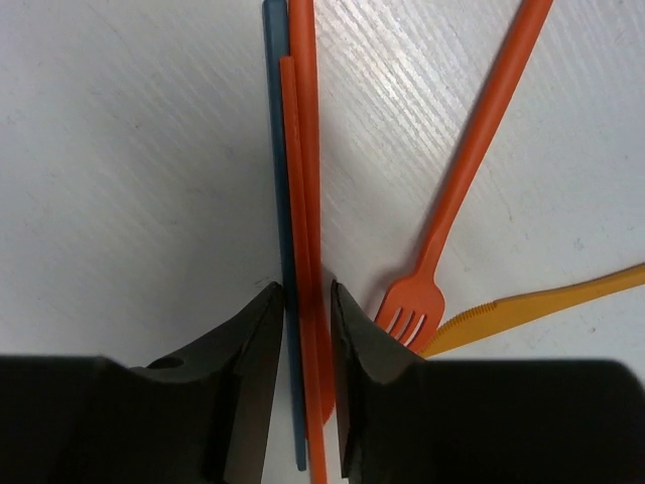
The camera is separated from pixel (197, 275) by 15 cm.
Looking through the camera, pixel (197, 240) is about 14 cm away.
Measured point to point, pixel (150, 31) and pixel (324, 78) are 5 cm apart.
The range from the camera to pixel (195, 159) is 13 cm.
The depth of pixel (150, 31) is 12 cm.
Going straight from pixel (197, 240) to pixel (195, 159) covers 3 cm.
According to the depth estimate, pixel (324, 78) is 12 cm from the camera.
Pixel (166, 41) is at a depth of 12 cm.
